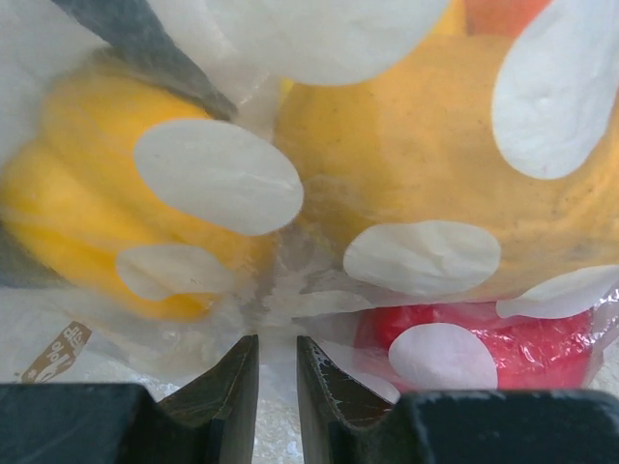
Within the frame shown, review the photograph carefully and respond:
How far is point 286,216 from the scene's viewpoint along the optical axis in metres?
0.085

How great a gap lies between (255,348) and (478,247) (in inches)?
2.86

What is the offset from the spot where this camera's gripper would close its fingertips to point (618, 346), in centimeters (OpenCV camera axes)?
(15.3, 1.5, 5.4)

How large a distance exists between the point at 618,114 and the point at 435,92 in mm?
34

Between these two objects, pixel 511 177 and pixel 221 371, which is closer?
pixel 511 177

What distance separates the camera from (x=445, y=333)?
117mm

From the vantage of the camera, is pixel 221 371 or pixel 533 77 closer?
pixel 533 77

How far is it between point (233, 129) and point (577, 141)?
0.060 metres

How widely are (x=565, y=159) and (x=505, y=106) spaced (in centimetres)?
1.7

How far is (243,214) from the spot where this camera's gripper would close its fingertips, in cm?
7.3

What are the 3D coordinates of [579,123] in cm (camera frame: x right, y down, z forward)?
(4.5, -1.8, 7.3)

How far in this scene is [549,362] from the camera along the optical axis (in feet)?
0.388

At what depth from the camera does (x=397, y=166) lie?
74 mm

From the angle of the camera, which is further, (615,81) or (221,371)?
(221,371)

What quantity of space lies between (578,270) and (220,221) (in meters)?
0.076

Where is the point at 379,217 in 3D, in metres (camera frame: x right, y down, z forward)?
(0.013, -0.003, 0.080)

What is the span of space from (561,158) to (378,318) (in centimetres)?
6.9

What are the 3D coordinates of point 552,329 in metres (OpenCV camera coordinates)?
(0.066, 0.027, 0.118)

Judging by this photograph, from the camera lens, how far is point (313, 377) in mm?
97

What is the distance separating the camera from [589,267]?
3.55 inches

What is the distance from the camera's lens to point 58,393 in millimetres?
33

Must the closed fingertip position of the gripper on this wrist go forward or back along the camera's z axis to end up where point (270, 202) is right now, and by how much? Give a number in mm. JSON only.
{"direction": "back", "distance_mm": 63}

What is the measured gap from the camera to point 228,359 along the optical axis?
109mm

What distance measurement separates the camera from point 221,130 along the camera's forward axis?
0.255 ft
